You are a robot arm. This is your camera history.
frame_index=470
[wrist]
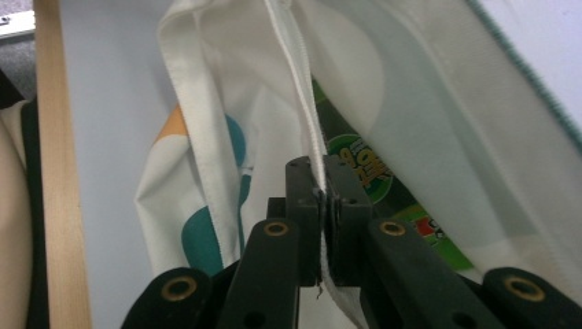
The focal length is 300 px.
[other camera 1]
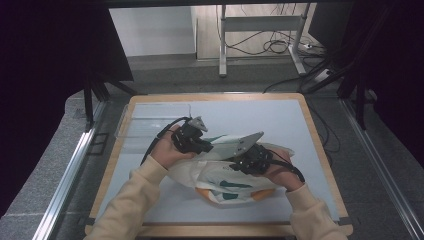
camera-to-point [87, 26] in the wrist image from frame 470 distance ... 24.8 centimeters
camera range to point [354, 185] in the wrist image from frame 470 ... 8.5 centimeters
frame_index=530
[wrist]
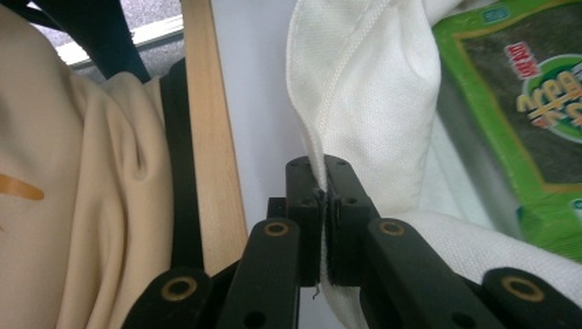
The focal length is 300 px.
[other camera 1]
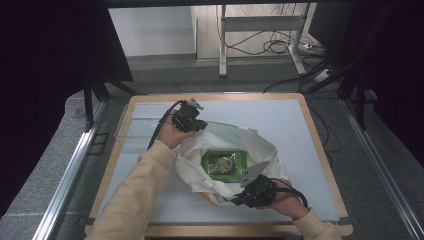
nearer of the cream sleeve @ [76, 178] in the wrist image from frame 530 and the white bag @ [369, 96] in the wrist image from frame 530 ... the white bag
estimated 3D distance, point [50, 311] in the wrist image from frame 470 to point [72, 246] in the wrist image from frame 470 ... 4.1 centimeters
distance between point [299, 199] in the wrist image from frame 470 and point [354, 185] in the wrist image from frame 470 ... 1.7 centimeters
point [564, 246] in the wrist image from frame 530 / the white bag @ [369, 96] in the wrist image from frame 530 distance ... 9.8 centimeters
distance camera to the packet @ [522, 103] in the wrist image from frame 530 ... 14.4 centimeters
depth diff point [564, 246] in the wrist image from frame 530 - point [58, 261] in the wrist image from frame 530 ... -8.7 centimeters
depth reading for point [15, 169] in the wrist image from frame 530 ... 21.2 centimeters
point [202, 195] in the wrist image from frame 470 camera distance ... 19.4 centimeters
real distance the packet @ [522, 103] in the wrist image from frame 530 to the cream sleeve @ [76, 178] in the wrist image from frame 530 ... 29.8 centimeters
